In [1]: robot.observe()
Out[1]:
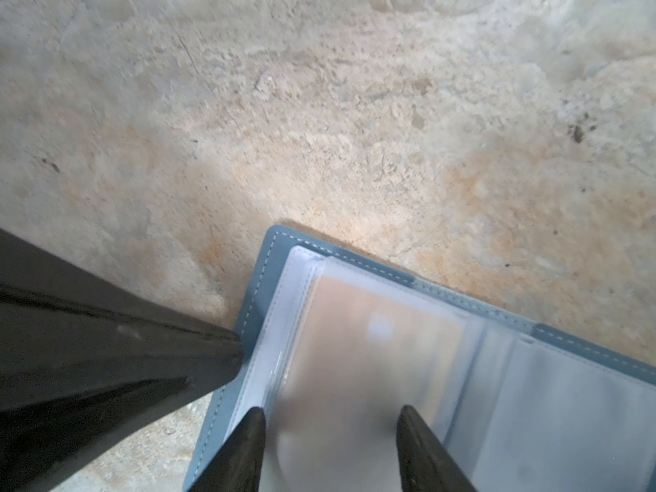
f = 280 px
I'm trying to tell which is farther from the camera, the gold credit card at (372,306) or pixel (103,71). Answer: pixel (103,71)
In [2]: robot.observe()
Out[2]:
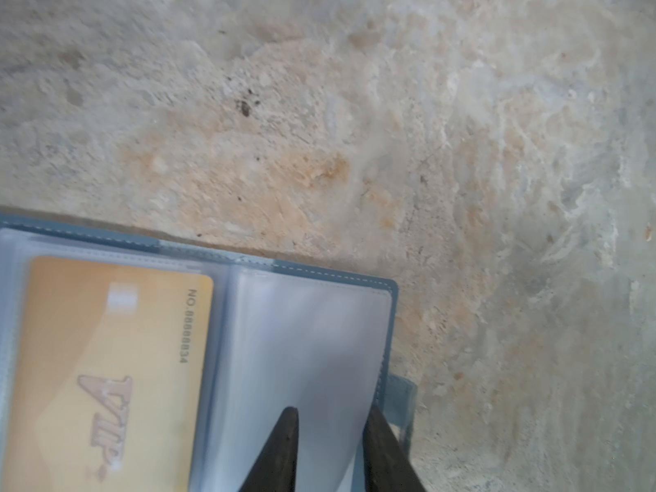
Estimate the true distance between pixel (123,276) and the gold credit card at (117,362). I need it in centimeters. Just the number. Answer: 2.7
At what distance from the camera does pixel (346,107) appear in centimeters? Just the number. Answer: 13.4
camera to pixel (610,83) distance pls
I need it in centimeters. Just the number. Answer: 18.4
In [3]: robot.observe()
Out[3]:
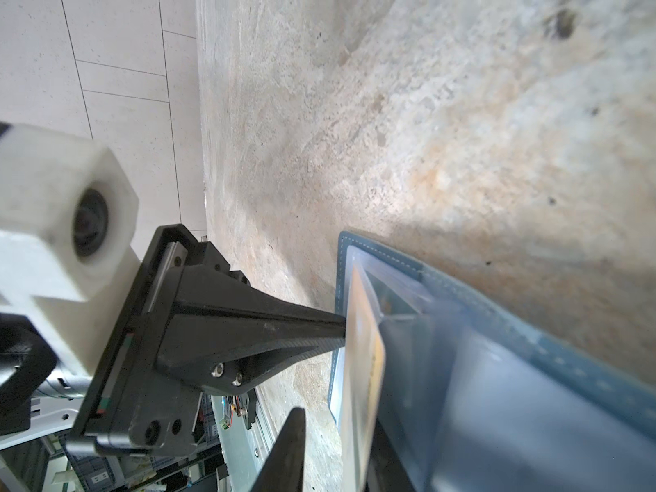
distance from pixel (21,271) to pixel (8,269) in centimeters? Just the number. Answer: 0.2
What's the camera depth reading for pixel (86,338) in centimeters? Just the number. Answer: 10.0
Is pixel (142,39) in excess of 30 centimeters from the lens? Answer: yes
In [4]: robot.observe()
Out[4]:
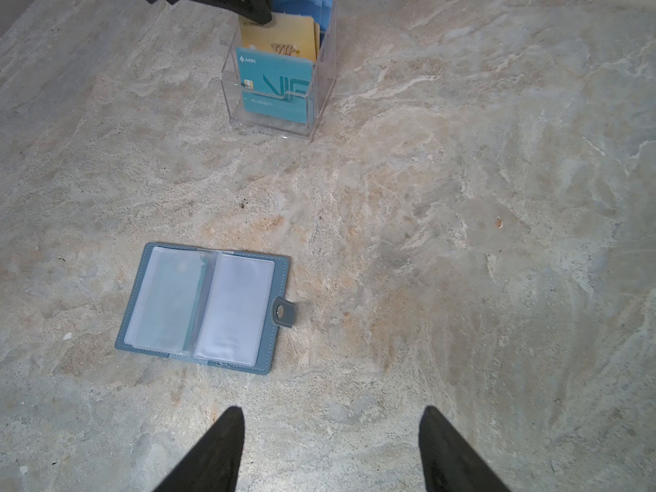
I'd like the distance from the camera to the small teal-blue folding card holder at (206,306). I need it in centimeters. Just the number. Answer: 26.3
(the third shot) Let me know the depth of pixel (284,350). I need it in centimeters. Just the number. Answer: 14.1
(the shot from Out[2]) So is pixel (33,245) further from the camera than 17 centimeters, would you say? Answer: no
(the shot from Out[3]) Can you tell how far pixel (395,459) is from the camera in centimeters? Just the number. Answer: 6.6
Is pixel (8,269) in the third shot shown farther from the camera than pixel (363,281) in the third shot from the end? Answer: no
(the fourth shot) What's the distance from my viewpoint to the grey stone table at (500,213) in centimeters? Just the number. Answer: 27.6
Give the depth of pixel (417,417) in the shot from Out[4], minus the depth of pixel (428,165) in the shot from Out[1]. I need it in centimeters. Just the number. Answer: 11.3
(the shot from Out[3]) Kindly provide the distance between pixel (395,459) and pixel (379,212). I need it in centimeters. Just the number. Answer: 8.3
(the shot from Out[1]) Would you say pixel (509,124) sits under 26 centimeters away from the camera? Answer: yes
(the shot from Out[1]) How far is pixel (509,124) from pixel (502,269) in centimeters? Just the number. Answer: 5.2
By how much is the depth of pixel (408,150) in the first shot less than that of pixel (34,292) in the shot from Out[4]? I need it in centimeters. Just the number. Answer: 18.8
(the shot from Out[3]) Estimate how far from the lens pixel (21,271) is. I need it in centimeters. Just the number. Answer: 6.3
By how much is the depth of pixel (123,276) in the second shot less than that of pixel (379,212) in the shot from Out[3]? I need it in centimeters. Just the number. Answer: 2.5
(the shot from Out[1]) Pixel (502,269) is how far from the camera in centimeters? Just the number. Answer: 10.6
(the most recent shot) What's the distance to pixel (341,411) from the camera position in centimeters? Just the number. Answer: 23.0
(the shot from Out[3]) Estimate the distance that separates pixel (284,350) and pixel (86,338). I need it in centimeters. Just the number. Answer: 8.1
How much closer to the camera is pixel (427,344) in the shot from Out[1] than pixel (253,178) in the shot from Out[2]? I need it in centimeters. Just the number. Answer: 2.4
